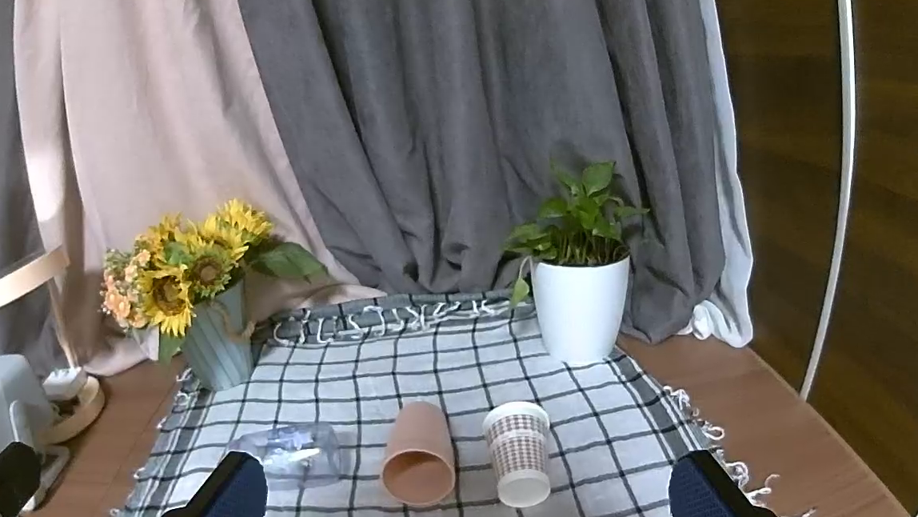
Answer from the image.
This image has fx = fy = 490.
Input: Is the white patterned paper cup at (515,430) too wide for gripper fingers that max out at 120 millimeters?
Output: no
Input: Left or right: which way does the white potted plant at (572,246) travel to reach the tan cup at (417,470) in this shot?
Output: left
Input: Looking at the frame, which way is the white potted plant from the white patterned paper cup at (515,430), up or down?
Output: up
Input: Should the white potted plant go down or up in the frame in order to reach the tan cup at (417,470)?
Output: down
